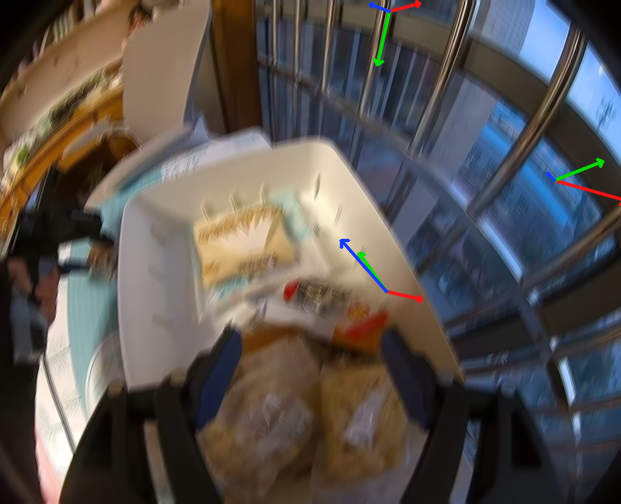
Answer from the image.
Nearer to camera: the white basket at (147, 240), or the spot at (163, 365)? The spot at (163, 365), I think.
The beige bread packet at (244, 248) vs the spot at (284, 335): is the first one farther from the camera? Yes
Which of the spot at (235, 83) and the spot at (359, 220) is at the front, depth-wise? Pretty sure it's the spot at (359, 220).
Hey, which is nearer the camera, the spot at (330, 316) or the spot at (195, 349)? That would be the spot at (330, 316).
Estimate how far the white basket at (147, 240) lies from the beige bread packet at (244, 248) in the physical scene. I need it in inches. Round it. Around 5 inches, point to point.
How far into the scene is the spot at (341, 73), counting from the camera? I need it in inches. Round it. It's roughly 31 inches from the lens.
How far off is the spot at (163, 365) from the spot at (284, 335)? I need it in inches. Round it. That's roughly 5 inches.
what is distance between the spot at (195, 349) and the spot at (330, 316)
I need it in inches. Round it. 6 inches
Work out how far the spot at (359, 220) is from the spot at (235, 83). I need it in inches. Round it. Best guess: 26 inches.
